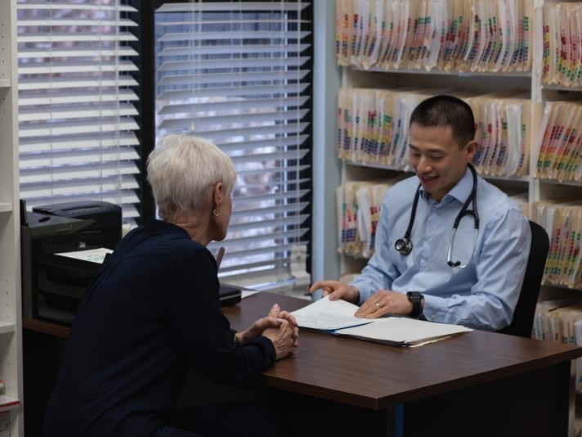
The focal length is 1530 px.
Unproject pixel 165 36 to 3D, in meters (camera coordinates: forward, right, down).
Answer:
(6.24, -0.51, -0.74)

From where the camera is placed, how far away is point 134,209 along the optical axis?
6.23 meters

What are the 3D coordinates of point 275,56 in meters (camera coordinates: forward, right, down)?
(6.99, -0.07, -0.74)

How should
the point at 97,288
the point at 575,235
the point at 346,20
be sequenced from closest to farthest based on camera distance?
the point at 97,288 → the point at 575,235 → the point at 346,20

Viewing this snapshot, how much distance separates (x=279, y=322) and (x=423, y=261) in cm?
137

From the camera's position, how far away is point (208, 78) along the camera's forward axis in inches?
257

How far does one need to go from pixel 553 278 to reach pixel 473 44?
3.32ft

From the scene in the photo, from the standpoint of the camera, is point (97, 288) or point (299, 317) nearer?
point (97, 288)

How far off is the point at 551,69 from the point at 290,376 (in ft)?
8.68

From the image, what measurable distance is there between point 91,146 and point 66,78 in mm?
319

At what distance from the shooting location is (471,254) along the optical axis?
4681 mm

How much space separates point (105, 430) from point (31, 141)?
2657mm

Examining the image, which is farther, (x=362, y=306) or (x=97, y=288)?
(x=362, y=306)

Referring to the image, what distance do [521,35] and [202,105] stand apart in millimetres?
1460

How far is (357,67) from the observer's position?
22.7 feet

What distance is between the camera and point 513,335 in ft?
14.4

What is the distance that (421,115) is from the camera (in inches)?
186

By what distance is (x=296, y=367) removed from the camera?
352 cm

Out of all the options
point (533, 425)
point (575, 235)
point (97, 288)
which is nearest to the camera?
point (97, 288)

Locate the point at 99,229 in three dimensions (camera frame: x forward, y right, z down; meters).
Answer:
(5.00, -0.63, 0.04)

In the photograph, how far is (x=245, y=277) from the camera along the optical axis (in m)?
6.96

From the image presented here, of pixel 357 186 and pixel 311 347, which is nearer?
pixel 311 347

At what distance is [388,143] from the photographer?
6.72 meters
